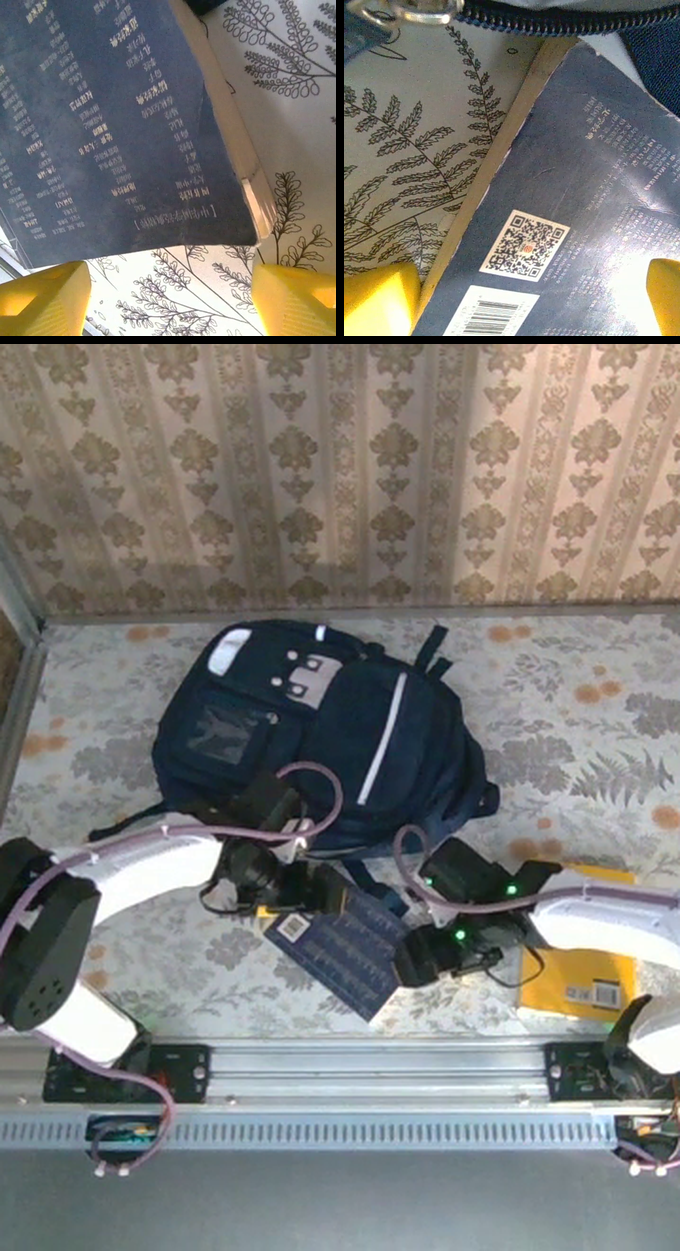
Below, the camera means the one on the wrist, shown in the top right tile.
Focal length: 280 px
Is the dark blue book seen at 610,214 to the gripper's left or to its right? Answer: Horizontally, the dark blue book seen at 610,214 is offset from the gripper to the right.
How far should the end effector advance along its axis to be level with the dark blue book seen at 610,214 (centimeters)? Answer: In the gripper's forward direction, the gap from the tips to the dark blue book seen at 610,214 measures 1.6 centimeters.
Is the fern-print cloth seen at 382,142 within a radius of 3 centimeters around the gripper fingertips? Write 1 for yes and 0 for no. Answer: 0
